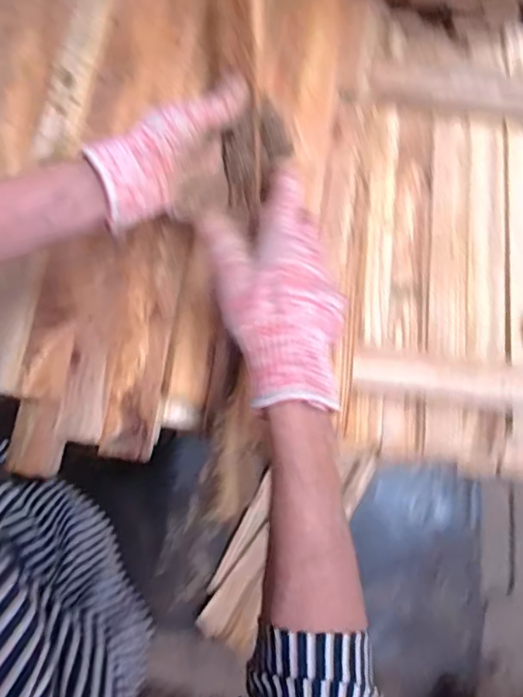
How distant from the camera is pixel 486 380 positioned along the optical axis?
52.2 centimetres

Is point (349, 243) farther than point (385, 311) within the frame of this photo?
No

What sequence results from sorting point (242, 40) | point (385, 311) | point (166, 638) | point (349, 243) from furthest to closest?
point (166, 638)
point (385, 311)
point (349, 243)
point (242, 40)

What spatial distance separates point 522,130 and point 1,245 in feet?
1.859

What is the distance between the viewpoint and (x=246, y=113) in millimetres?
396

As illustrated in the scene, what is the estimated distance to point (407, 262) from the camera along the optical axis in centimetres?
57.4

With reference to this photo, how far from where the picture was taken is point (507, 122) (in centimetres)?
56.5

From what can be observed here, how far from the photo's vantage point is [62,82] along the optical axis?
1.631 ft

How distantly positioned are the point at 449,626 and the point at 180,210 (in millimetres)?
1207

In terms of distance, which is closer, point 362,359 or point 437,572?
point 362,359

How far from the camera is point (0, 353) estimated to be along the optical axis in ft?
1.584

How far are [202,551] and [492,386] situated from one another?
3.077ft

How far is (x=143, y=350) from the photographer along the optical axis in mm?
480

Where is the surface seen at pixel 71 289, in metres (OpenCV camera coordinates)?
(-0.174, -0.060, 0.485)

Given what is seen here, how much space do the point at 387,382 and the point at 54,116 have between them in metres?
0.427

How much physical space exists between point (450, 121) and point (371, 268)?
0.207m

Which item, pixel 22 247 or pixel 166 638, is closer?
pixel 22 247

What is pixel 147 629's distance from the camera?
1.806ft

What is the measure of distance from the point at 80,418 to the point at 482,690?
1.609 meters

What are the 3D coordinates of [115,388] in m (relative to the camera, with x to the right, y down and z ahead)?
(-0.127, 0.027, 0.482)

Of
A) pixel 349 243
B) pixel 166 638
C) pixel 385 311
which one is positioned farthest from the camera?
pixel 166 638

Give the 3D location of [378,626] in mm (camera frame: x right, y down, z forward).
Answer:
(258, 572, 1296)

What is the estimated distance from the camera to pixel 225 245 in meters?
0.363
